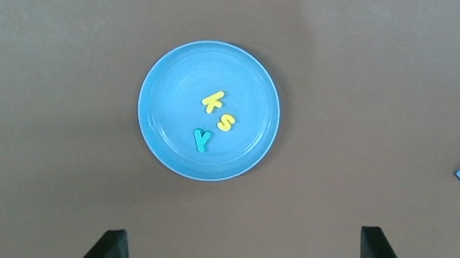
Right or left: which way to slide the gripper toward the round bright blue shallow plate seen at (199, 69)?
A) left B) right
A
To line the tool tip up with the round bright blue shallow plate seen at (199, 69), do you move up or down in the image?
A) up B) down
A
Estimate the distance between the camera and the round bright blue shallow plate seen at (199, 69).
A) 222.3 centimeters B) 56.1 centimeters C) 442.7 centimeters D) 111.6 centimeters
B
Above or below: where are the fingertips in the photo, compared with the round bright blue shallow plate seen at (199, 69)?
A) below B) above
A
